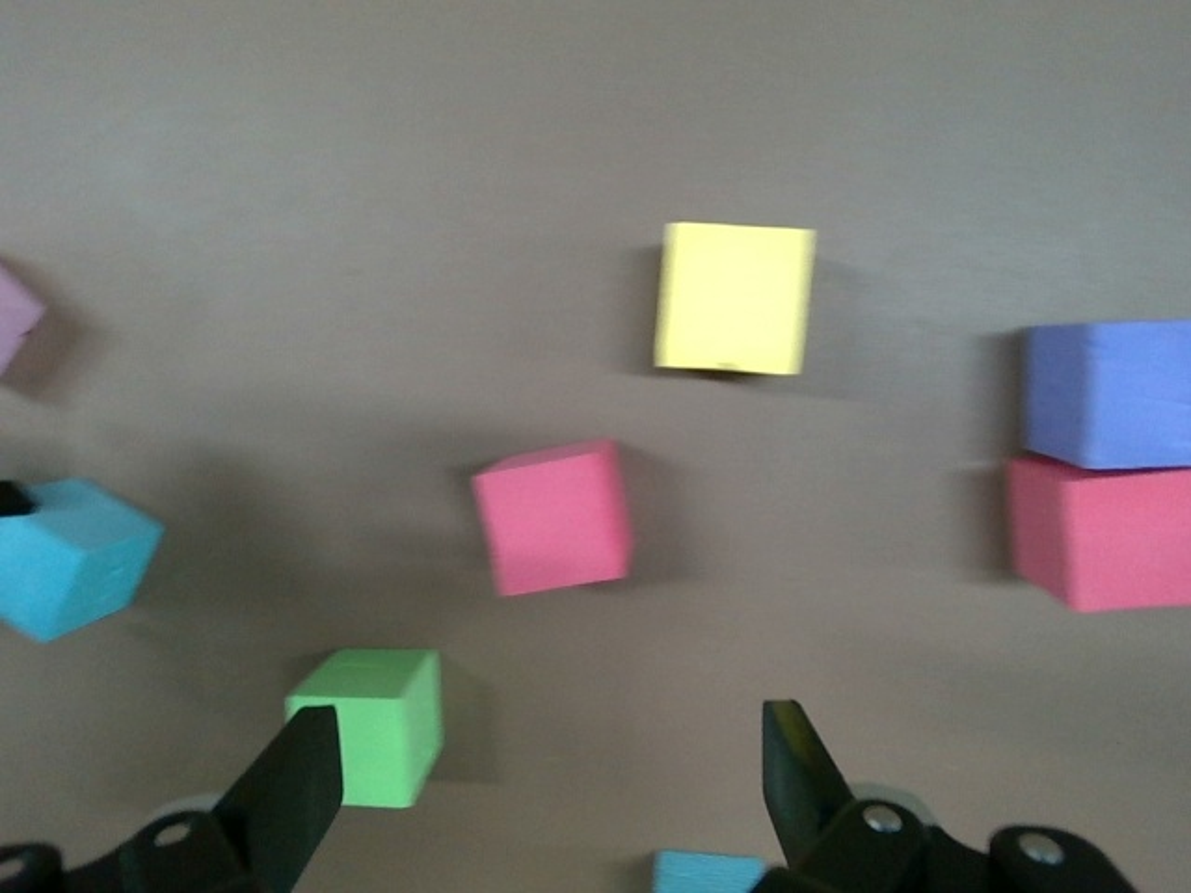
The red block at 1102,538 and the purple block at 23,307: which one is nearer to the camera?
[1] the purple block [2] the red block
[2]

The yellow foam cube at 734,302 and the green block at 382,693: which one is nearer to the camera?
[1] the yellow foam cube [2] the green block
[1]

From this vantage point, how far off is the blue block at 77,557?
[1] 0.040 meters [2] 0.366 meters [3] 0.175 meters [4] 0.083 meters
[2]

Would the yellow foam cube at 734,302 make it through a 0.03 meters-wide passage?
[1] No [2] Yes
[1]

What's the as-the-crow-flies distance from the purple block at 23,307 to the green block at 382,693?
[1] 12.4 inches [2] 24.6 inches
[1]

